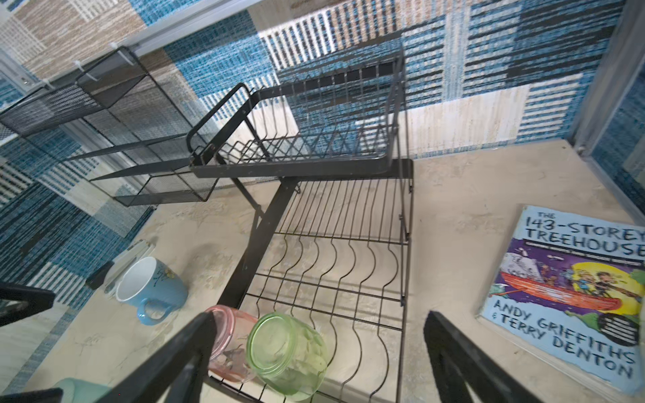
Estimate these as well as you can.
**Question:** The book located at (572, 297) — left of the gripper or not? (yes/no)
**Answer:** no

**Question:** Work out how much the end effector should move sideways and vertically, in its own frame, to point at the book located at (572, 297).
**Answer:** 30.2 centimetres right and 13.0 centimetres down.

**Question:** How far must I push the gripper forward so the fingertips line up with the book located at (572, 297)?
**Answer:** About 13.3 centimetres.

